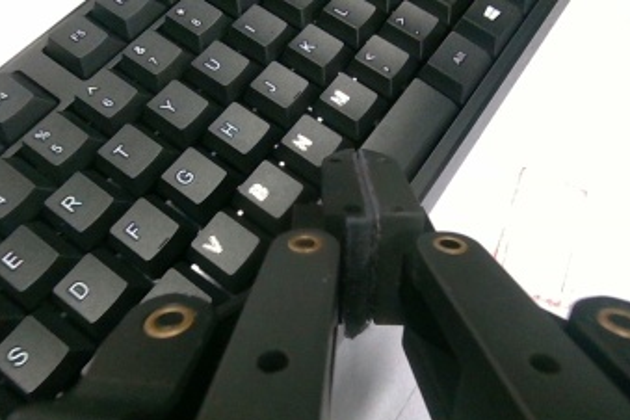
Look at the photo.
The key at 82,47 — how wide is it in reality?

I'd estimate 1.9 cm.

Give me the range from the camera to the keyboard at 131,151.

The depth is 11.0 cm.

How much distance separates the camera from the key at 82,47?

I'd estimate 12.2 cm.

